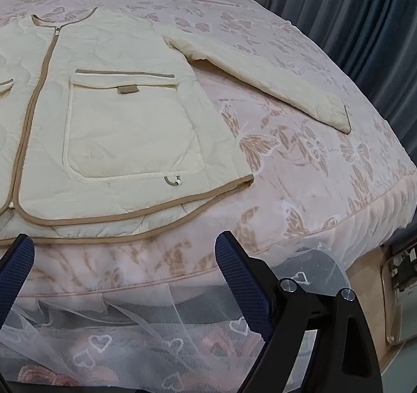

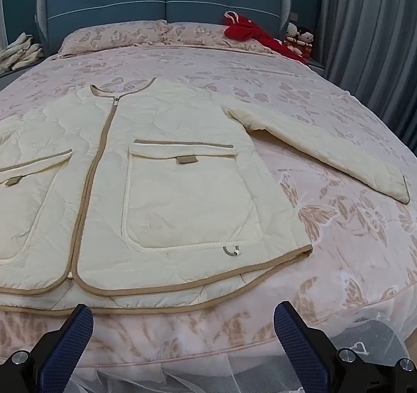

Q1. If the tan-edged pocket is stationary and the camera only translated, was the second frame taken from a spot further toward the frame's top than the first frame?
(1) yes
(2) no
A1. (1)

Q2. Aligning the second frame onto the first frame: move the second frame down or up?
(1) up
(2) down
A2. (1)

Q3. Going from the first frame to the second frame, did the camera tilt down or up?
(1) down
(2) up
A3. (2)

